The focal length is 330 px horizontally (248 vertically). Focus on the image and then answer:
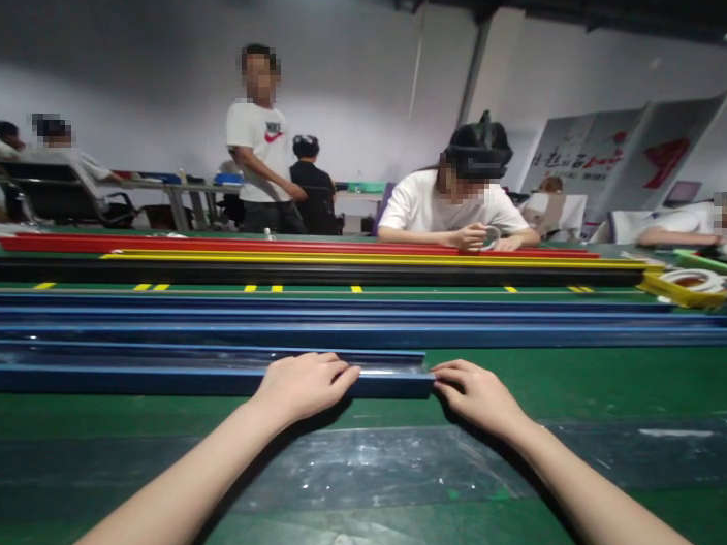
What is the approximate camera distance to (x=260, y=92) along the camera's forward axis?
1.91m

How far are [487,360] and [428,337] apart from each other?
0.10m

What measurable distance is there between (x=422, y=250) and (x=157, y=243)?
2.360 ft

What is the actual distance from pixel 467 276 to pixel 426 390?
21.28 inches

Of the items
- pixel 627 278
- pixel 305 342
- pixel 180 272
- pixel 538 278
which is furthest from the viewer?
pixel 627 278

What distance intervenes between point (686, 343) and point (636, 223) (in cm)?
201.5

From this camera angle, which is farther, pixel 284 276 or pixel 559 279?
pixel 559 279

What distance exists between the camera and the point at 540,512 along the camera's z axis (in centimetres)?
22.5

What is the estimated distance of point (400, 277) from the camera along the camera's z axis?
802mm

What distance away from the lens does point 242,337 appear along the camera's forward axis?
1.404 feet

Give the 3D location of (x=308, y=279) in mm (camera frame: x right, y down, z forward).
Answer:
(-125, 23, 761)

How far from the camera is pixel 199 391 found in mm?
359

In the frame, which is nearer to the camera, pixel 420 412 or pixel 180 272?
pixel 420 412

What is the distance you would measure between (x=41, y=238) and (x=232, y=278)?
0.64 metres

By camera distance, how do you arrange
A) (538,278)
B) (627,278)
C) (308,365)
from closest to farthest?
(308,365), (538,278), (627,278)

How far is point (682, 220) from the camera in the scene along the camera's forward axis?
161.6cm

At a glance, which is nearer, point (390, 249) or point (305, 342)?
point (305, 342)

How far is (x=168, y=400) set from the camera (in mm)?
345

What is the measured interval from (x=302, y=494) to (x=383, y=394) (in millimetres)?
154

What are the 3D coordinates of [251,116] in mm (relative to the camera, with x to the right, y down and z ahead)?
(-609, -1113, 2016)

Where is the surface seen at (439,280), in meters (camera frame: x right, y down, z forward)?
(0.188, 0.028, 0.817)

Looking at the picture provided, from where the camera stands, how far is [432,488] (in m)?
0.24

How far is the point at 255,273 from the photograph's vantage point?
30.39 inches
